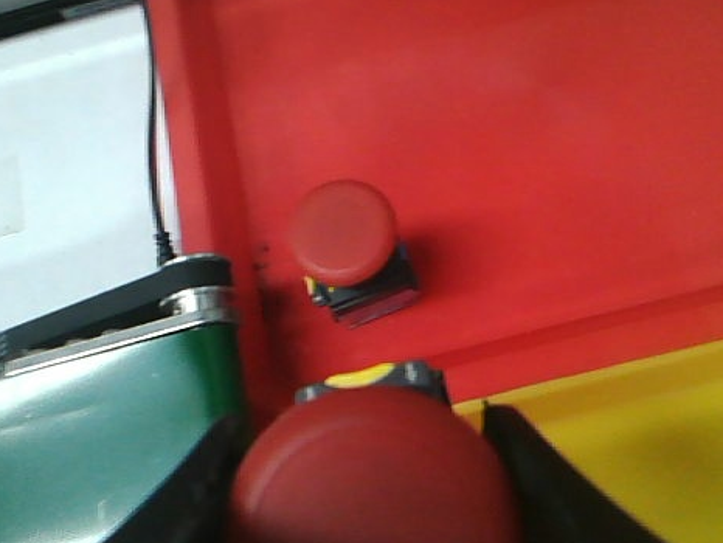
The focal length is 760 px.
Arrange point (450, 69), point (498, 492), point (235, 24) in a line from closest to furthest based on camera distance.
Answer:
point (498, 492) < point (450, 69) < point (235, 24)

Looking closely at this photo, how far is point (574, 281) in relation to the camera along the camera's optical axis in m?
0.319

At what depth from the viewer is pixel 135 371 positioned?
0.264 m

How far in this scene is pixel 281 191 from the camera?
35.1 centimetres

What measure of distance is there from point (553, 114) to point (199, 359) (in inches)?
7.56

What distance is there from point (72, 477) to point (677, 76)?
0.295m

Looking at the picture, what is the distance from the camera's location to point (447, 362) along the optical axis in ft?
0.993

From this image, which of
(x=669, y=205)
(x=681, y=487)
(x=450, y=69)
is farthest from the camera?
(x=450, y=69)

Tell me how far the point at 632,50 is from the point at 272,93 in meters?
0.167

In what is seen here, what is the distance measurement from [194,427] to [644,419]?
0.172 metres

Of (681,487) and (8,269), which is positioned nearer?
(681,487)

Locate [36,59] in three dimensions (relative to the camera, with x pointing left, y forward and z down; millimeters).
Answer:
(168, 395, -109)

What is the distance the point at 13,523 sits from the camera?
25.7cm

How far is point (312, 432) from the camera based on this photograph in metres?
0.088

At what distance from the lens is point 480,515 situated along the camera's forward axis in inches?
3.32

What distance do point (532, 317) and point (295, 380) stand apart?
0.103 m

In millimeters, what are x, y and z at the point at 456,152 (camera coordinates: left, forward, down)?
(-43, 345, -54)

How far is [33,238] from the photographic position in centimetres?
36.5

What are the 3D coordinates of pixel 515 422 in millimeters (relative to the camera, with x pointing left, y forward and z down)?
(-21, 107, 21)

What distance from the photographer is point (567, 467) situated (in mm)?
94

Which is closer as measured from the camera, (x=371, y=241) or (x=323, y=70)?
(x=371, y=241)

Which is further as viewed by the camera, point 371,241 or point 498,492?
point 371,241

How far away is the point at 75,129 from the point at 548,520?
35.3 cm
